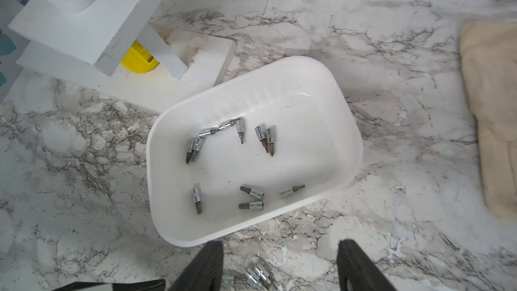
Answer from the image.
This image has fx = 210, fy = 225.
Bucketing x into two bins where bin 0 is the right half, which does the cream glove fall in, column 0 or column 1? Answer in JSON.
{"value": "column 0"}
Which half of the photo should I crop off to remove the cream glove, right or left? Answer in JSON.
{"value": "right"}
